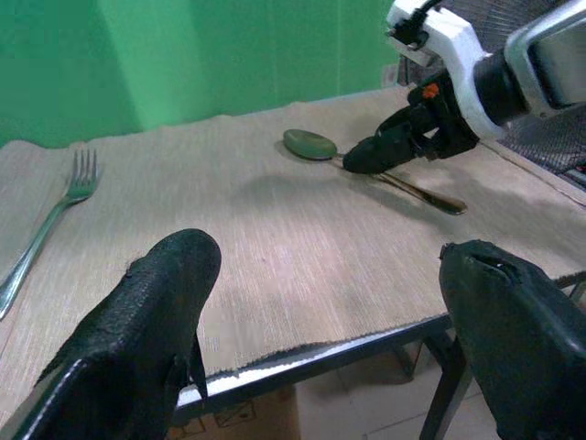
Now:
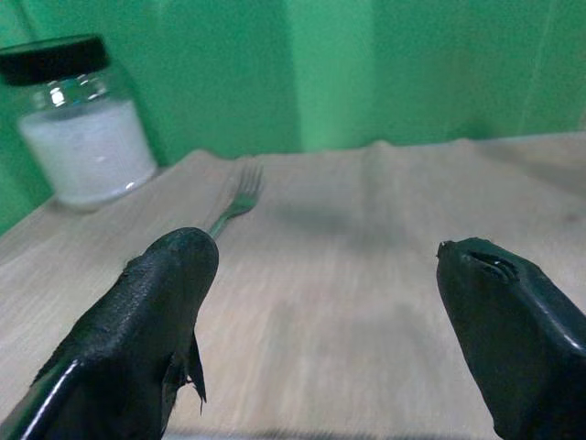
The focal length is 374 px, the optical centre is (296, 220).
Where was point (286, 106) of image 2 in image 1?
[113, 84]
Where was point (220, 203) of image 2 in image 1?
[53, 195]
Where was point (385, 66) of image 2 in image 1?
[210, 37]
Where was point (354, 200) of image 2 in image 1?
[199, 170]
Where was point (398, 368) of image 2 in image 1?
[250, 307]
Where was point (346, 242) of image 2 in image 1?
[194, 210]
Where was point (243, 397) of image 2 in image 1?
hidden
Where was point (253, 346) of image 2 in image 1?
hidden
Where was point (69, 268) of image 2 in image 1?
out of view
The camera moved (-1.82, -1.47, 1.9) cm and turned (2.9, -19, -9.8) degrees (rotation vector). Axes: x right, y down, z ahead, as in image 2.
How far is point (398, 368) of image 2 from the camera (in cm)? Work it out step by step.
Same point in image 1: (250, 307)
Lens distortion: small
With the camera's turn undone = (250, 307) rotated by (-2.9, 19, 9.8) degrees = (359, 330)
Shift in x = 359 - 398 = -39 px
Pixels from centre = 359 - 296 = 63 px
Depth = (focal length * move right - pixels from centre * move ahead) / shift = (374 * (-1.82) - 63 * 1.9) / (-39) = (-680.68 - 119.7) / (-39) = -800.38 / (-39) = 20.5 cm
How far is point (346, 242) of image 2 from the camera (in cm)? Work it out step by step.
Same point in image 1: (194, 210)
Lens distortion: small
With the camera's turn undone = (194, 210) rotated by (-2.9, 19, 9.8) degrees = (321, 223)
Shift in x = 321 - 346 = -25 px
Pixels from centre = 321 - 296 = 25 px
Depth = (focal length * move right - pixels from centre * move ahead) / shift = (374 * (-1.82) - 25 * 1.9) / (-25) = (-680.68 - 47.5) / (-25) = -728.18 / (-25) = 29.1 cm
